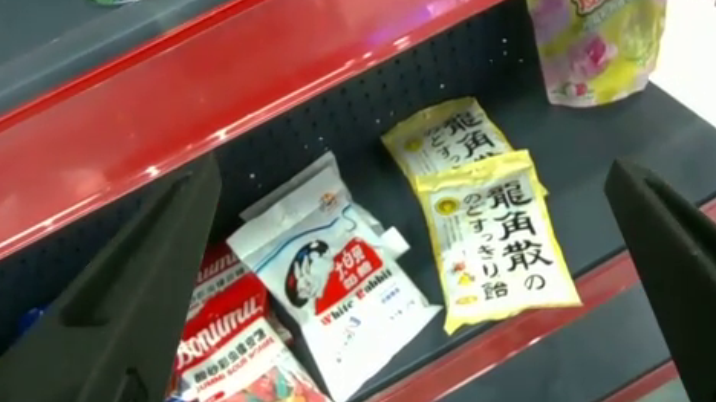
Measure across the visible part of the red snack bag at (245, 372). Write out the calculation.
Physical size ≈ 10.2 cm
Endpoints: (199, 400), (287, 347)
Size in the image = √((287 - 199)² + (400 - 347)²) = 103 px
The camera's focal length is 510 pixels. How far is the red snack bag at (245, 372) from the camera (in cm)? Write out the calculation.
Depth = focal length × physical size / size in the image = 510 × 10.2 / 103 = 50.5 cm
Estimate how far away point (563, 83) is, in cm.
61.2
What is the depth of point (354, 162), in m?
0.663
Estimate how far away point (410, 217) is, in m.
0.593
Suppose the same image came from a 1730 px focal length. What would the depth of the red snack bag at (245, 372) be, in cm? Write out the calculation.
Depth = focal length × physical size / size in the image = 1730 × 10.2 / 103 = 171.3 cm
